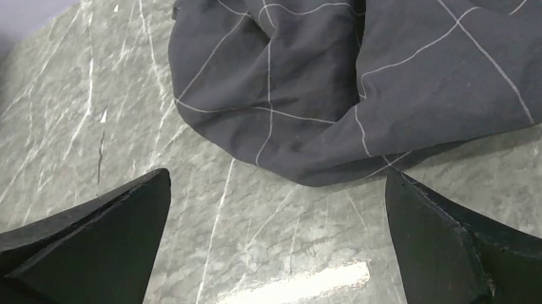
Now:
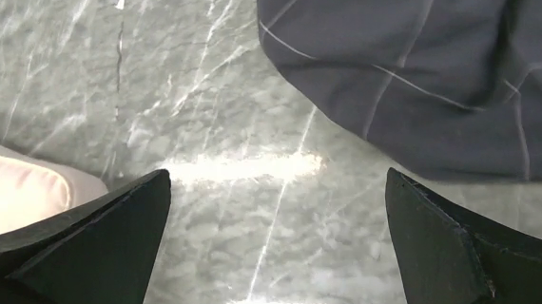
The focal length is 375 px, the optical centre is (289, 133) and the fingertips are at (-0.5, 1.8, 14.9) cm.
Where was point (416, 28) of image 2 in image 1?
[268, 68]
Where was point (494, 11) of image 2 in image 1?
[329, 44]
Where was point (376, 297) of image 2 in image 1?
out of view
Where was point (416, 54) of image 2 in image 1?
[277, 89]
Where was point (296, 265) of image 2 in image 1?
[226, 294]
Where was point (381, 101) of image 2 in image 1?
[272, 134]
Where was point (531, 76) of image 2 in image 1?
[364, 82]
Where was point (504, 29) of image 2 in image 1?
[351, 58]
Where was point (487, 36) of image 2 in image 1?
[331, 64]
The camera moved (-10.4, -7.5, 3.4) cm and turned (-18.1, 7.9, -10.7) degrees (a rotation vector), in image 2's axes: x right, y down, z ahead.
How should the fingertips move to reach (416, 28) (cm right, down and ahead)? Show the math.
In image 1: (268, 68)
Lens distortion: small
With the camera's turn undone = (268, 68) rotated by (18.1, -7.9, 10.7) degrees = (236, -76)
Parallax in x = 236 - 416 = -180 px
Pixels from centre = 236 - 289 = -53 px
Depth = (focal length × move right - pixels from centre × move ahead) / parallax = (375 × (-10.4) - (-53) × 3.4) / (-180) = (-3900 - (-180.2)) / (-180) = -3719.8 / (-180) = 20.7 cm
Right of the camera = (x - centre x) × depth / focal length = (416 - 289) × 20.7 / 375 = 7.0 cm
Down from the camera = (y - centre y) × depth / focal length = (28 - 133) × 20.7 / 375 = -5.8 cm
From the fingertips = (right, down, depth) - fingertips = (7.0, -5.8, 20.7) - (-0.5, 1.8, 14.9) = (7.5, -7.6, 5.8) cm
Between the fingers? no
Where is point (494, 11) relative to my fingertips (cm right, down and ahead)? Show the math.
In image 1: (329, 44)
Lens distortion: small
With the camera's turn undone = (329, 44) rotated by (18.1, -7.9, 10.7) degrees = (309, -89)
Parallax in x = 309 - 494 = -185 px
Pixels from centre = 309 - 289 = 20 px
Depth = (focal length × move right - pixels from centre × move ahead) / parallax = (375 × (-10.4) - 20 × 3.4) / (-185) = (-3900 - 68) / (-185) = -3968 / (-185) = 21.4 cm
Right of the camera ≈ 11.9 cm
Down from the camera ≈ -7.1 cm
From the fingertips = (right, down, depth) - fingertips = (11.9, -7.1, 21.4) - (-0.5, 1.8, 14.9) = (12.4, -8.9, 6.5) cm
Between the fingers? no
